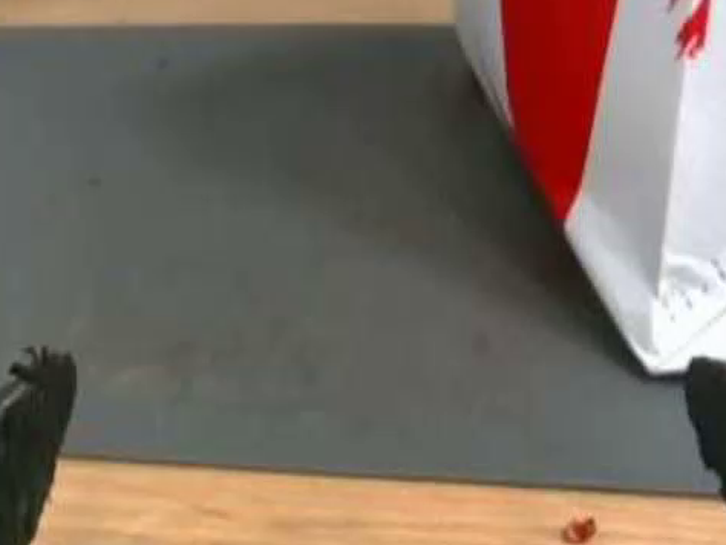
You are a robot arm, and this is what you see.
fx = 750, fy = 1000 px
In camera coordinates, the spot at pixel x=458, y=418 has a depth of 0.22 m.
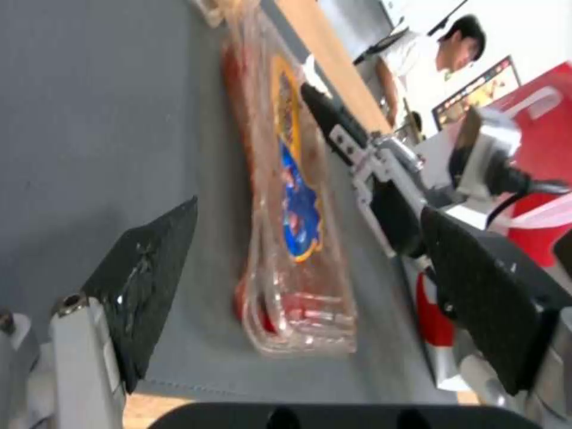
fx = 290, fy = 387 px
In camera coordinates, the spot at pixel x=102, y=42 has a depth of 0.15 m.
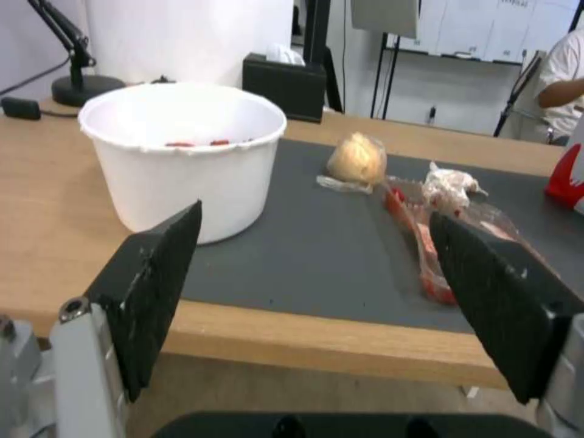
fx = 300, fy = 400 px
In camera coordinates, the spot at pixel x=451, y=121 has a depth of 3.08 m.
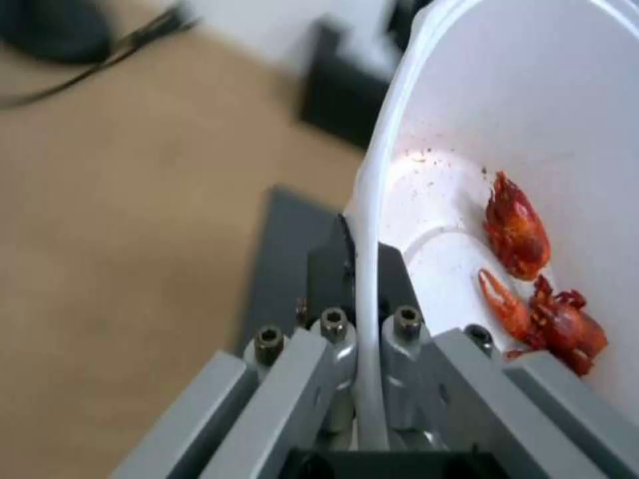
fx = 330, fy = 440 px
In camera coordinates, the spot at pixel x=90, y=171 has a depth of 0.35 m.
